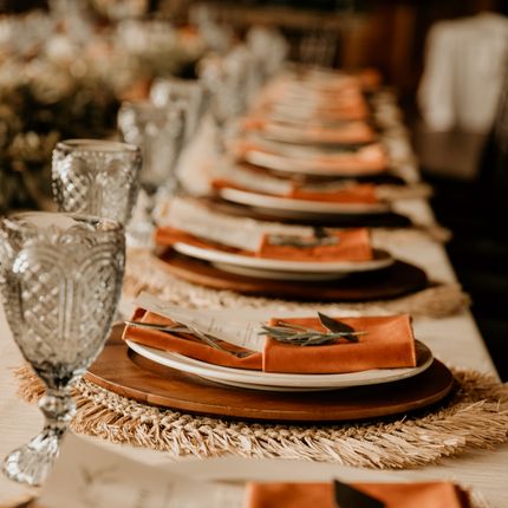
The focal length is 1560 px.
Tell me how wide the smoky gray glass goblet at (154,155) is. In centimetres, please. Round it.
7 cm
Need the round wooden charger plate at (259,403)'s length. In centimetres, please. Round it.
29 cm
What depth does the camera see the smoky gray glass goblet at (154,155) at (centimetres)? Round it.
189 cm
Estimate the distance between the camera and the round wooden charger plate at (259,403). In centimetres, please. Round it.
128 cm
